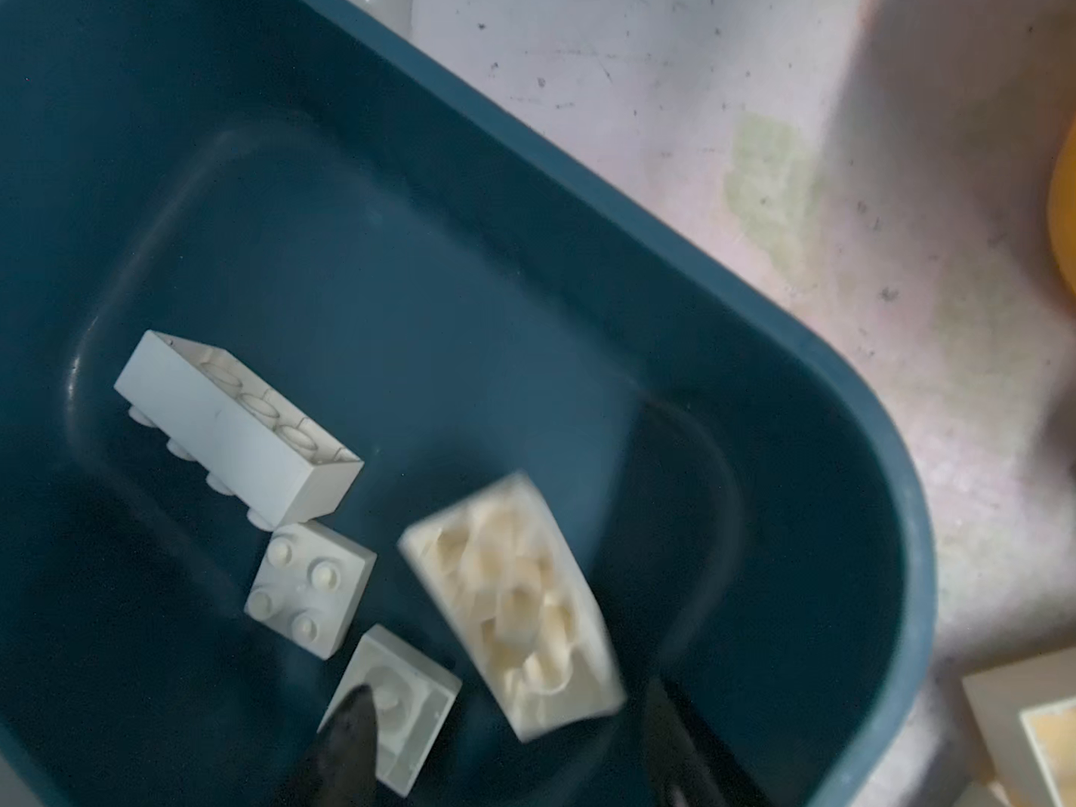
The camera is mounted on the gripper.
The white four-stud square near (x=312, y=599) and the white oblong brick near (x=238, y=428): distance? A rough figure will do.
5 cm
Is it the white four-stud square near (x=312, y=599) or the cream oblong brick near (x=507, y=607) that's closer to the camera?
the cream oblong brick
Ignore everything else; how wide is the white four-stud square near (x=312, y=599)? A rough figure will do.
3 cm
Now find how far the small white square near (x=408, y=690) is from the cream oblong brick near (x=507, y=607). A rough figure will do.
4 cm
